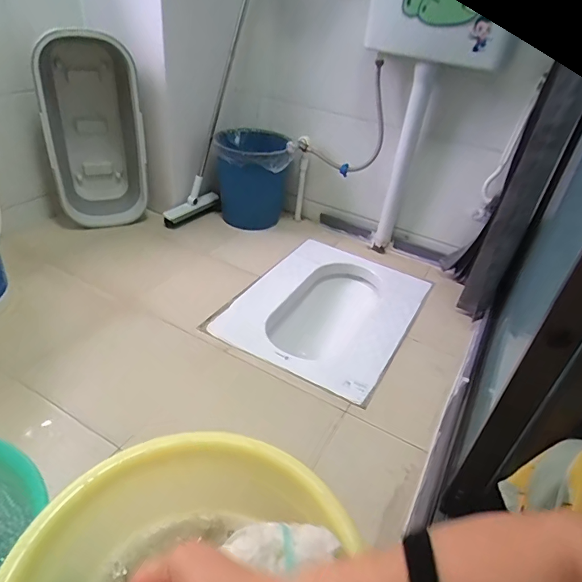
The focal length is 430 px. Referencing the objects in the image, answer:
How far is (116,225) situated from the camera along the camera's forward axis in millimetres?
1383

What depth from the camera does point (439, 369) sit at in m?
1.012

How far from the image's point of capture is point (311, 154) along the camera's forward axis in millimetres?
1310

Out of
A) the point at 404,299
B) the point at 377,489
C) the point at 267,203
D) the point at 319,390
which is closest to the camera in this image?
the point at 377,489

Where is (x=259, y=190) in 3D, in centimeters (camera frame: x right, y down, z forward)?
(-9.9, -31.6, 135.8)

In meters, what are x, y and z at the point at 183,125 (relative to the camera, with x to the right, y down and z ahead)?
(-0.322, -0.496, 1.291)

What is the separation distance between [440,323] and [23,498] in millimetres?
947

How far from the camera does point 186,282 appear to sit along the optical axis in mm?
1179

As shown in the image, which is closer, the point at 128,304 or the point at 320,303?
the point at 128,304

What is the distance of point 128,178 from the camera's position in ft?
4.573

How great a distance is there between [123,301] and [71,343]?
15.9 centimetres

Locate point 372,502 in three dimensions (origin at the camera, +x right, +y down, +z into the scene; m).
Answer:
(0.135, 0.348, 0.711)

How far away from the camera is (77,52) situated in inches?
47.25

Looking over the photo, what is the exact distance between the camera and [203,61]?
1268 millimetres

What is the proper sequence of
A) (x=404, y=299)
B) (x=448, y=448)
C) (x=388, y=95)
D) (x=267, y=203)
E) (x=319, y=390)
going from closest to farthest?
1. (x=448, y=448)
2. (x=319, y=390)
3. (x=388, y=95)
4. (x=404, y=299)
5. (x=267, y=203)

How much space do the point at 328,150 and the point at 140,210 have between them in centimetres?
67.2

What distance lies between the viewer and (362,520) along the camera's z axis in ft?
2.263

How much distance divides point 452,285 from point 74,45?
4.175ft

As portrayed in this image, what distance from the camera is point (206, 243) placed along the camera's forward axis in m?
1.377

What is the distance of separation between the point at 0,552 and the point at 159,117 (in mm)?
1106

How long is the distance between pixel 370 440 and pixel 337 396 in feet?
0.396

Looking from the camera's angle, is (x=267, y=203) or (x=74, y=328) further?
(x=267, y=203)
